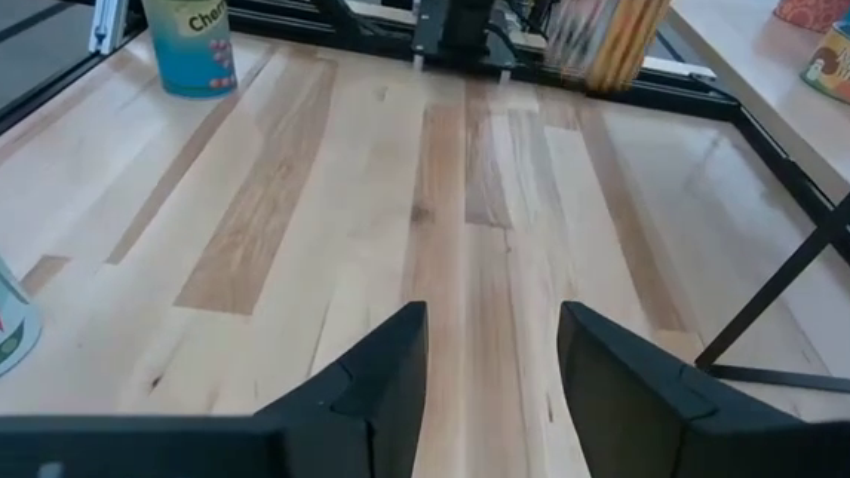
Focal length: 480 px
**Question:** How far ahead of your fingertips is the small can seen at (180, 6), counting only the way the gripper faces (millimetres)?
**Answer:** I'd say 343 millimetres.

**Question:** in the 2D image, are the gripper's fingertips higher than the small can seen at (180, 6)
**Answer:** No.

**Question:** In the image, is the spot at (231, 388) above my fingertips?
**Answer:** No.

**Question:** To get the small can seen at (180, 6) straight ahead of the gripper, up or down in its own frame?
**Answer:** Go up.

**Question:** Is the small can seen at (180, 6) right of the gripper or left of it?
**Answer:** Left, that's it.

